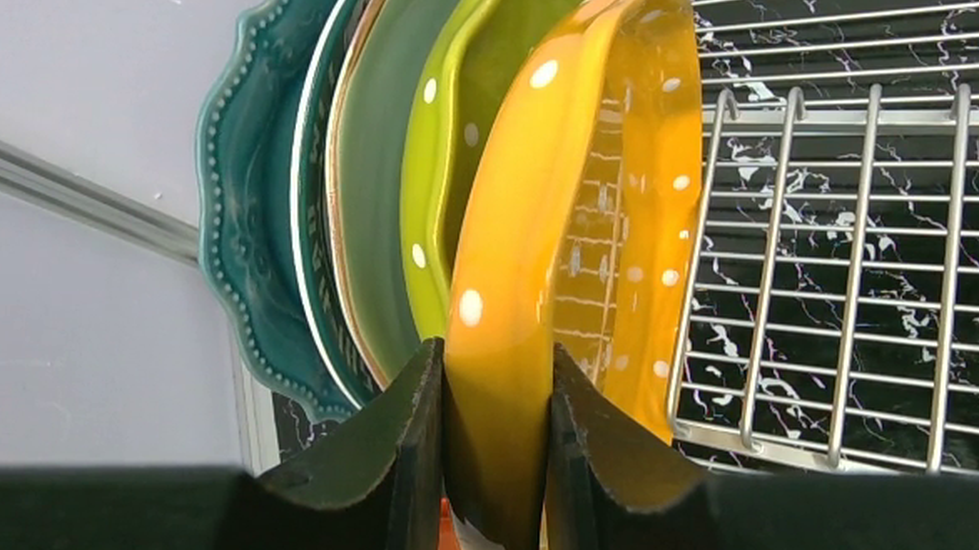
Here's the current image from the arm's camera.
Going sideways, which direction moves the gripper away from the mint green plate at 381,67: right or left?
Right.
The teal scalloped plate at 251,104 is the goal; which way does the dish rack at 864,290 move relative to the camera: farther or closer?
Closer.
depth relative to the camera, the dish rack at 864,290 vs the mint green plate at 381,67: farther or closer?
Farther.
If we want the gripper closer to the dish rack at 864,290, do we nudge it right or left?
Right.
